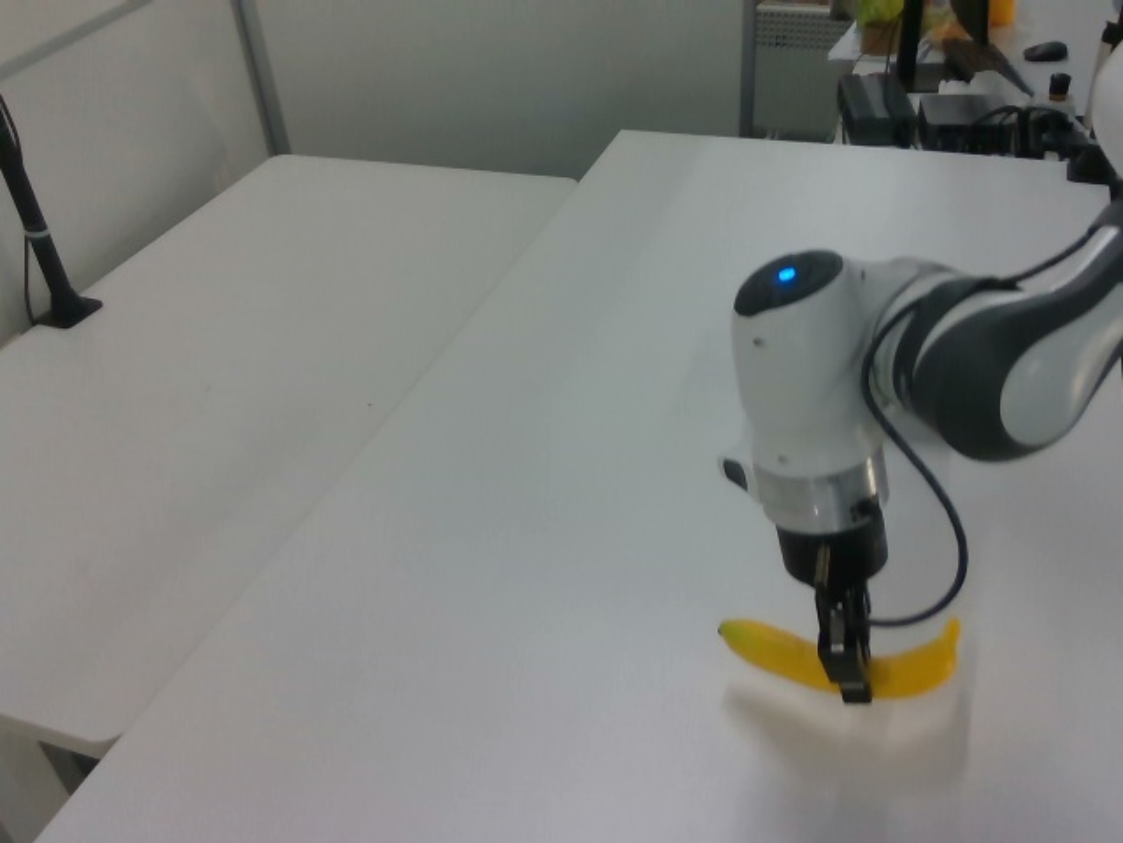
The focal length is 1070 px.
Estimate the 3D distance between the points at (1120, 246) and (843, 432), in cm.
19.1
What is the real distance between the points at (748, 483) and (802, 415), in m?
0.109
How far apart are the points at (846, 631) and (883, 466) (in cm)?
12.9
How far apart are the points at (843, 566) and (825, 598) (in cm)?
3.1
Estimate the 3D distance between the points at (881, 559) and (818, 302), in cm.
21.0
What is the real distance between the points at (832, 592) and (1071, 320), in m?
0.248
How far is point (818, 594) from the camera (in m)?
0.757
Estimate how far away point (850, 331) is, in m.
0.661
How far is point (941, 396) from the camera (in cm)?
62.6
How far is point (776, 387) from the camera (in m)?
0.673
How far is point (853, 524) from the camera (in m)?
0.717
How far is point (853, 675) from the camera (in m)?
0.761
